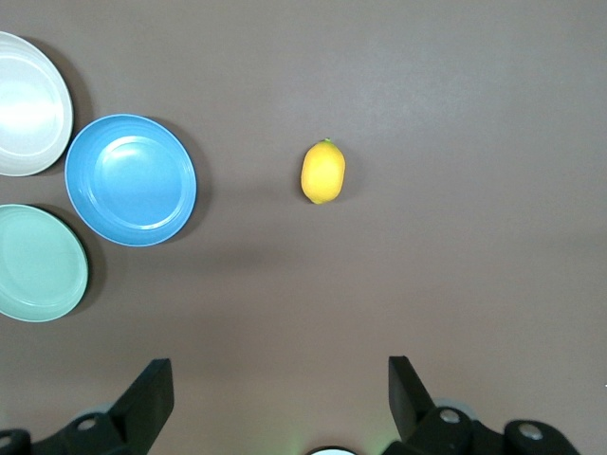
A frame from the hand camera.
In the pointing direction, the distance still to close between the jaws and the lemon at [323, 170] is 0.353 meters.
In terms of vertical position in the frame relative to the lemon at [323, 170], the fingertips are further down.
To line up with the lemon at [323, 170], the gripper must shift right.
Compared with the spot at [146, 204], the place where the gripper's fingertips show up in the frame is lower.
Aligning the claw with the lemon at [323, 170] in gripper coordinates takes 0.039 meters right and 0.100 meters up.
